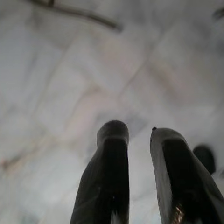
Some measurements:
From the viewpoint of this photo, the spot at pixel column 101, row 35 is 0.736 m away.
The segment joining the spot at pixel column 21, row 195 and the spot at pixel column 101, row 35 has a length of 0.709 m.
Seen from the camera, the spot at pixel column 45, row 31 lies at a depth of 0.806 m.
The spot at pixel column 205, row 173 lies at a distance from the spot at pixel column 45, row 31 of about 0.868 m.
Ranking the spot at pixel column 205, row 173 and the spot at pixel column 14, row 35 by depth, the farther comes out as the spot at pixel column 14, row 35.
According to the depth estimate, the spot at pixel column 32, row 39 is 0.820 m from the camera.
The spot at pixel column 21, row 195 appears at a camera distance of 0.789 m.
